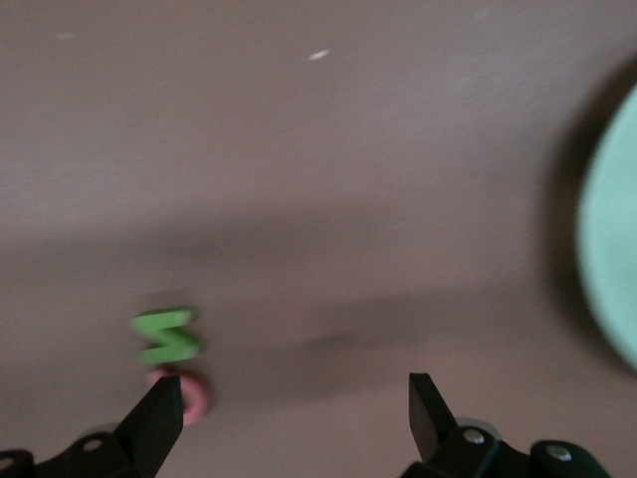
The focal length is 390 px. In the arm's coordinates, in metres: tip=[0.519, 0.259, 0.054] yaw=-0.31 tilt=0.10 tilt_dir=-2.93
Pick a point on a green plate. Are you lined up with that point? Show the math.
Green plate: pixel (607, 218)
Where the gripper would land: (309, 328)
Gap right in the image ≈ 0.152 m
Gap up in the image ≈ 0.064 m
Image right, in the arm's axes = (cos(yaw), sin(yaw)) = (cos(-0.31), sin(-0.31)) = (0.952, -0.305)
Image up, in the arm's axes = (-sin(yaw), cos(yaw)) = (0.305, 0.952)
Move = gap right × image right + gap up × image up = 0.152 × (0.952, -0.305) + 0.064 × (0.305, 0.952) = (0.164, 0.015) m
New position = tip + move = (0.519, 0.259) + (0.164, 0.015) = (0.683, 0.274) m
Distance to move = √(0.164² + 0.015²) = 0.165 m
Lined up (within 0.02 m)? 0.165 ≥ 0.02, so no
